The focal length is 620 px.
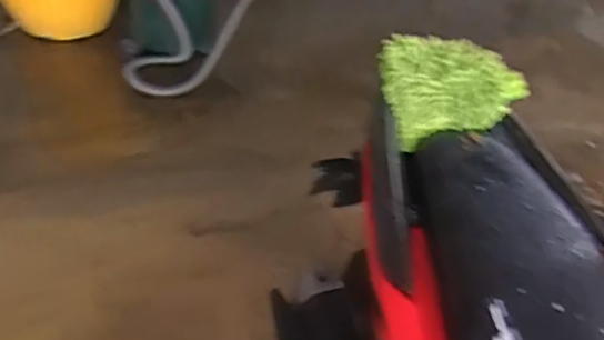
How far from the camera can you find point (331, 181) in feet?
4.060

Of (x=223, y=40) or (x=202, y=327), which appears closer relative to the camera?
(x=202, y=327)

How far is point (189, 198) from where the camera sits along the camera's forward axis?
79.87 inches

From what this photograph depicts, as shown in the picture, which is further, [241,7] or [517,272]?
[241,7]

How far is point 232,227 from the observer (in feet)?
6.292

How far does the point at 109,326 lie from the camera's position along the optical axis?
1.645 m

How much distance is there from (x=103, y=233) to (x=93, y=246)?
0.197ft

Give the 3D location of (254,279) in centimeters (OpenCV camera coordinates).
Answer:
(-13.8, 31.9, 180.0)

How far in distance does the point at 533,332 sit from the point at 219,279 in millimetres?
1176

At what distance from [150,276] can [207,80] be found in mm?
903

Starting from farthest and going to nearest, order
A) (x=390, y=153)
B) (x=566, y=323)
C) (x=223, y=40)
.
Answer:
(x=223, y=40)
(x=390, y=153)
(x=566, y=323)

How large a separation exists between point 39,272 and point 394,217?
126.4 cm

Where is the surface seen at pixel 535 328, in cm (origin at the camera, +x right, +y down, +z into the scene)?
(28.8, 19.5, 76.0)

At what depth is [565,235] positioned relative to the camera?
0.844 metres

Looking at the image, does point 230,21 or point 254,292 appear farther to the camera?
point 230,21

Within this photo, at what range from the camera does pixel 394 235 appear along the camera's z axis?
2.871 ft

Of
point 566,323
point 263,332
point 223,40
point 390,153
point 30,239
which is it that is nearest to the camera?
point 566,323

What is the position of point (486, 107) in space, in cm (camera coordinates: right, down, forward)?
(28.9, -9.8, 96.3)

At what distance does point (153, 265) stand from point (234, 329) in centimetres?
32.4

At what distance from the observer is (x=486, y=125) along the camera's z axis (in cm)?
97.4

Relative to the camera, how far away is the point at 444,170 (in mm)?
901

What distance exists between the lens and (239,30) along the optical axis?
7.943ft

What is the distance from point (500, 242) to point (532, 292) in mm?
77
